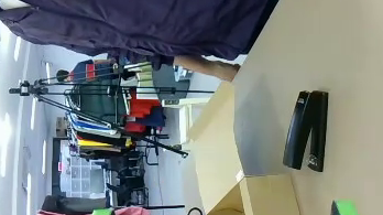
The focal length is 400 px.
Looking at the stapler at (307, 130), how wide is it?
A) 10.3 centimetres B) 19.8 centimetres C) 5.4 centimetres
C
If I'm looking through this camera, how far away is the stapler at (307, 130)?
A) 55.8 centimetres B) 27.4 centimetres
A
